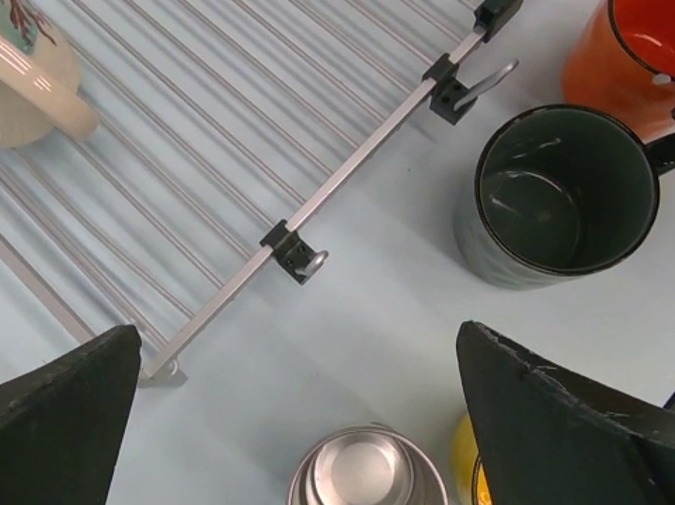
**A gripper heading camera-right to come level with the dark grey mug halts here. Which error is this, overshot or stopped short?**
Stopped short.

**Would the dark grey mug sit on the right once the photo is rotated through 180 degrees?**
No.

